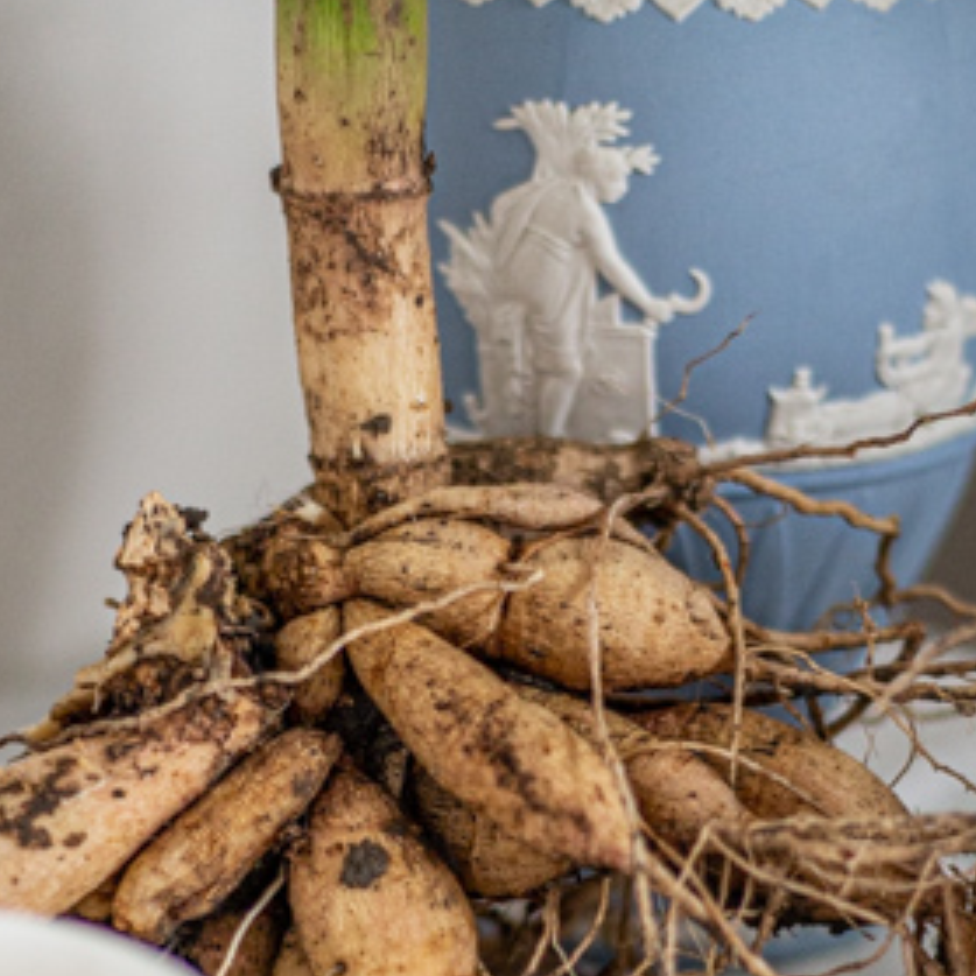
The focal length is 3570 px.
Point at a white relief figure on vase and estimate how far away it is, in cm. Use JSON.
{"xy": [564, 285], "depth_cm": 70.1}
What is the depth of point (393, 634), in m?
0.63
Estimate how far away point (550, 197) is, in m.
0.70
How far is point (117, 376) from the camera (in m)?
0.92
